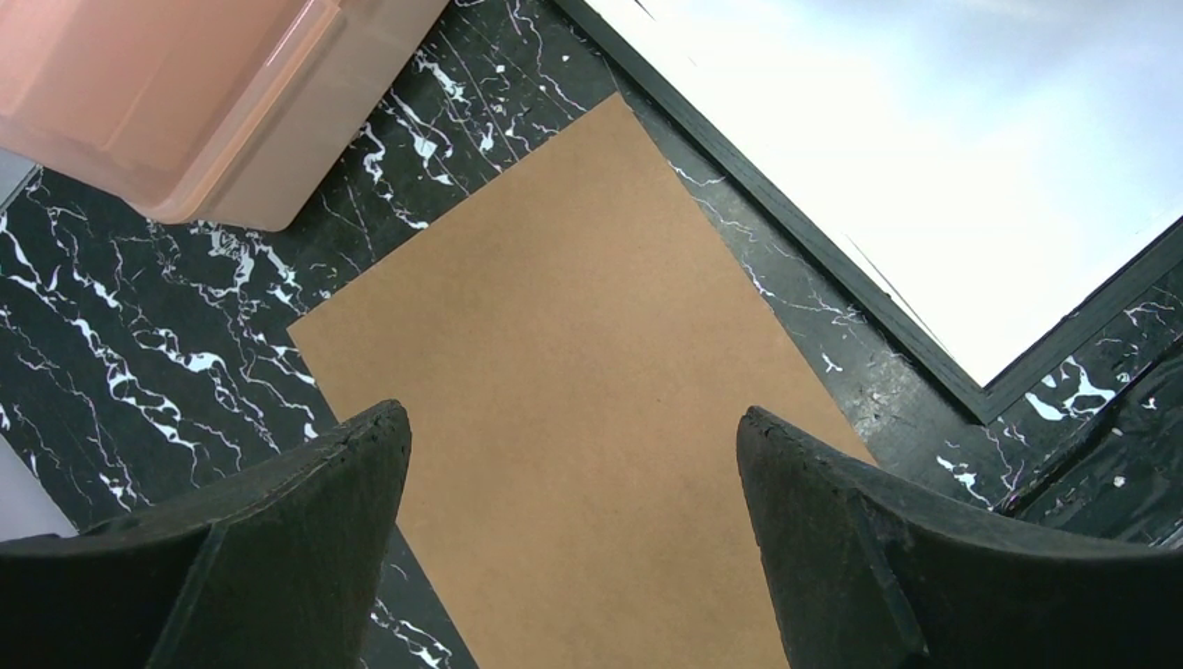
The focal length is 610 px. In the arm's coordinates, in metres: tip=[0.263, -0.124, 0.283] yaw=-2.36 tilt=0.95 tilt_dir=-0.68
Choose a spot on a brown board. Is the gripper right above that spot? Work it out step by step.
Brown board: at (564, 328)
Spot straight below the gripper: (636, 390)
Gap right in the picture ≈ -0.050 m
Gap up in the picture ≈ 0.044 m
Picture right, in the arm's axes = (cos(yaw), sin(yaw)) = (cos(-2.36), sin(-2.36)) = (-0.710, -0.704)
Picture up, in the arm's axes = (-sin(yaw), cos(yaw)) = (0.704, -0.710)
Move = gap right × picture right + gap up × picture up = -0.050 × (-0.710, -0.704) + 0.044 × (0.704, -0.710) = (0.066, 0.004) m
New position = tip + move = (0.263, -0.124) + (0.066, 0.004) = (0.329, -0.120) m
Distance to move = √(0.066² + 0.004²) = 0.066 m
Lined up (within 0.02 m)? 0.066 ≥ 0.02, so no
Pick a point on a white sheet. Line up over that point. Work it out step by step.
White sheet: at (959, 126)
Spot straight below the gripper: (636, 390)
Gap right in the picture ≈ 0.209 m
Gap up in the picture ≈ 0.171 m
Picture right, in the arm's axes = (cos(yaw), sin(yaw)) = (cos(-2.36), sin(-2.36)) = (-0.710, -0.704)
Picture up, in the arm's axes = (-sin(yaw), cos(yaw)) = (0.704, -0.710)
Move = gap right × picture right + gap up × picture up = 0.209 × (-0.710, -0.704) + 0.171 × (0.704, -0.710) = (-0.028, -0.269) m
New position = tip + move = (0.263, -0.124) + (-0.028, -0.269) = (0.235, -0.393) m
Distance to move = √((-0.028)² + (-0.269)²) = 0.270 m
Already lined up (within 0.02 m)? 0.270 ≥ 0.02, so no
